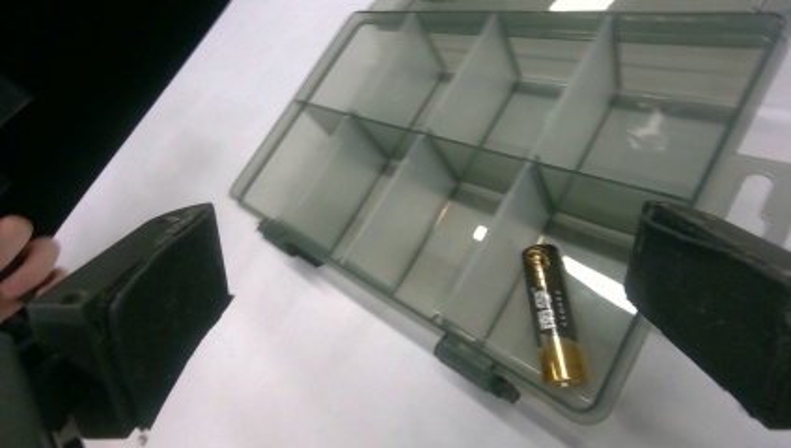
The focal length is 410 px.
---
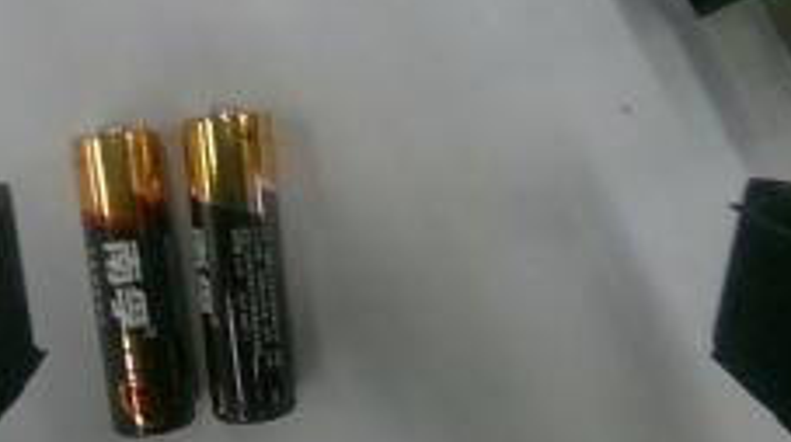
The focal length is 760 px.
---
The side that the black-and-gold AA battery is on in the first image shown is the right.
